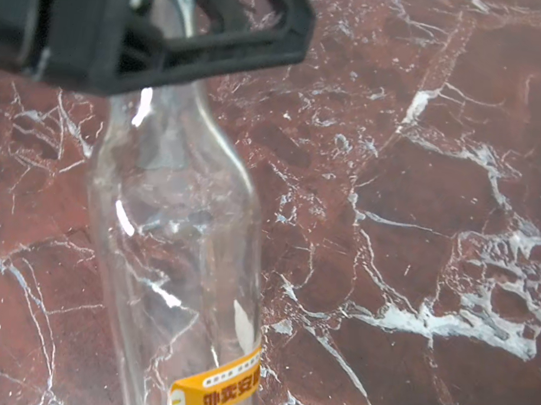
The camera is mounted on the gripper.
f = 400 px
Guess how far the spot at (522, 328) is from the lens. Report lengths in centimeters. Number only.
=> 29
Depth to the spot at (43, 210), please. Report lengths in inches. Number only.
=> 11
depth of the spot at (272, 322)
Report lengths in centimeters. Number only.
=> 28
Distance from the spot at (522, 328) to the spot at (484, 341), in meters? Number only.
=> 0.03
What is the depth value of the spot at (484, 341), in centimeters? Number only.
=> 29
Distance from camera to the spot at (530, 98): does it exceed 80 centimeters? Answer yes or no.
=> no
